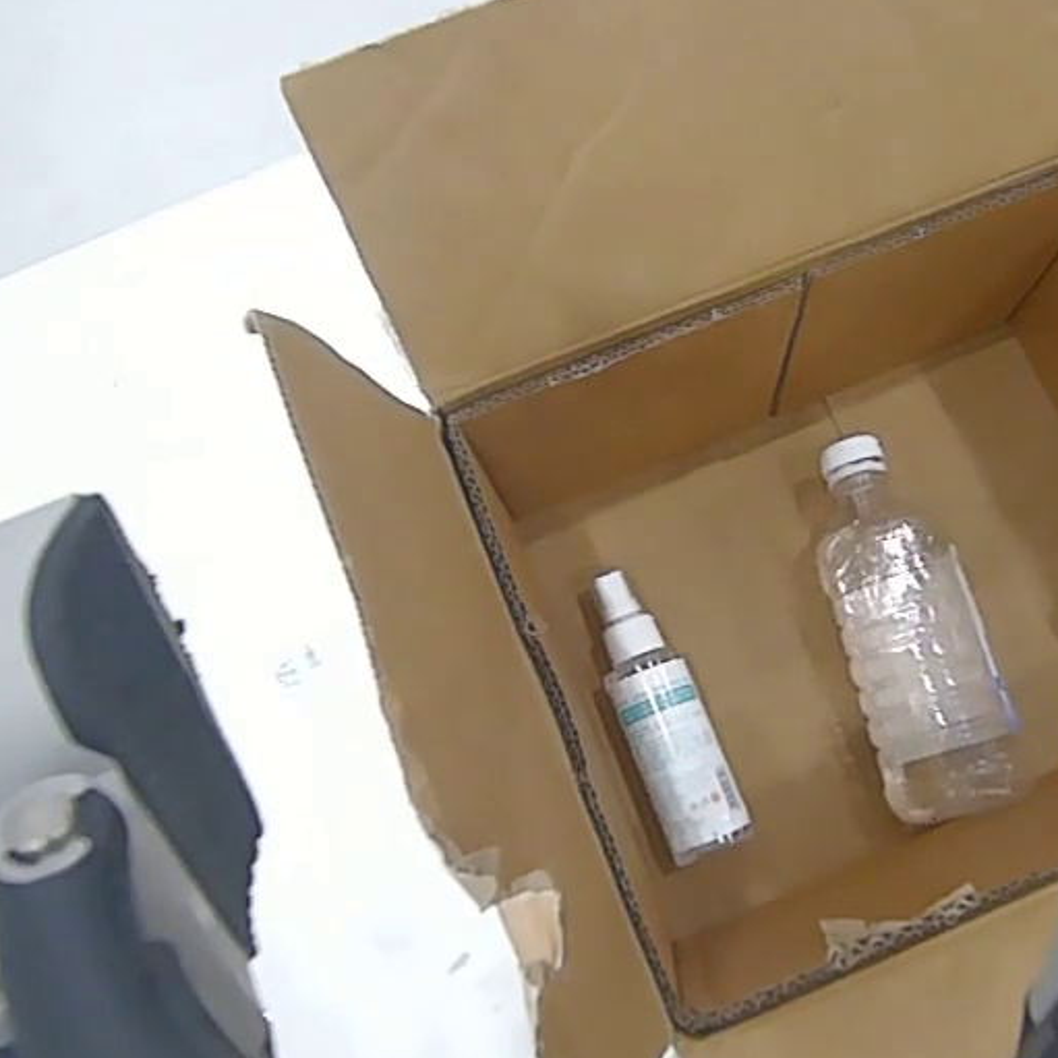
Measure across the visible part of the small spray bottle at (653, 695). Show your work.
Actual size: about 13.7 cm
Edge pixels: (605, 574), (715, 847)
Size in the image = sqrt((715 - 605)^2 + (847 - 574)^2) = 294 px
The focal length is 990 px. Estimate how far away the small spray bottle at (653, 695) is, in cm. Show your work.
Distance = focal length * actual size / size in the image = 990 * 13.7 / 294 = 46.1 cm
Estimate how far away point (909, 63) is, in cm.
35.2
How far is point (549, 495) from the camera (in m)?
0.500
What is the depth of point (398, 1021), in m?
0.467
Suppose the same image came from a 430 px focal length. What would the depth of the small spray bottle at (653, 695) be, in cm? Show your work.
Distance = focal length * actual size / size in the image = 430 * 13.7 / 294 = 20.0 cm
